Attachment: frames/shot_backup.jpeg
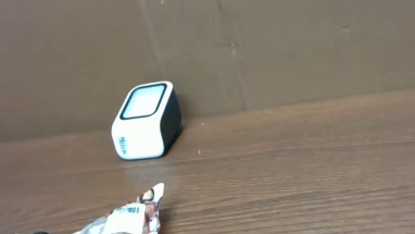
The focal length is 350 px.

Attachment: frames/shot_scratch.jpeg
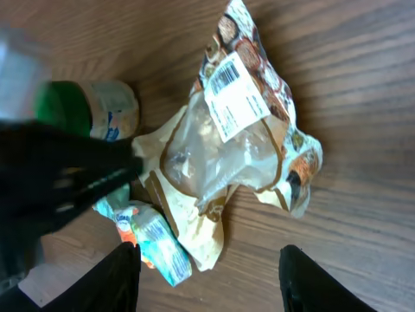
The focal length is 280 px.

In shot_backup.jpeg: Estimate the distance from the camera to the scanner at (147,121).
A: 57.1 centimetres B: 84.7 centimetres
A: 57.1 centimetres

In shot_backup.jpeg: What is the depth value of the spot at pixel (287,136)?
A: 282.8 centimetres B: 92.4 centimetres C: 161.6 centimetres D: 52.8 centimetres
D: 52.8 centimetres

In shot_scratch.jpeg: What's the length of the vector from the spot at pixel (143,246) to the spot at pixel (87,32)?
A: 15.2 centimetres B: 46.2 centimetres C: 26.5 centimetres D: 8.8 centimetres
C: 26.5 centimetres

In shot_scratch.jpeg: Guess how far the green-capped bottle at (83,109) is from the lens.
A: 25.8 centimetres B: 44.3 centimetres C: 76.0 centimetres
A: 25.8 centimetres

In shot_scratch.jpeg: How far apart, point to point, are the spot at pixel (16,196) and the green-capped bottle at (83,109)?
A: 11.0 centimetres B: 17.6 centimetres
A: 11.0 centimetres

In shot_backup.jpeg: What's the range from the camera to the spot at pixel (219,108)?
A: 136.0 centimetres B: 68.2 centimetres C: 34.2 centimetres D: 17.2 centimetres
B: 68.2 centimetres

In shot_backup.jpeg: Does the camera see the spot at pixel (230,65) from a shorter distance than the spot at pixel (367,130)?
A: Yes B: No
B: No

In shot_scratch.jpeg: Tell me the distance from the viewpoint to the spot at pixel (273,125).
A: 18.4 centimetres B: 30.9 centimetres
A: 18.4 centimetres

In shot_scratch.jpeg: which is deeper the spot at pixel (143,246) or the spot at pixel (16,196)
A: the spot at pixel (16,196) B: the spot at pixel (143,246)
B: the spot at pixel (143,246)

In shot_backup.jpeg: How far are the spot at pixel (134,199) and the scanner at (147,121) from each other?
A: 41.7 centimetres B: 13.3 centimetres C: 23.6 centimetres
B: 13.3 centimetres

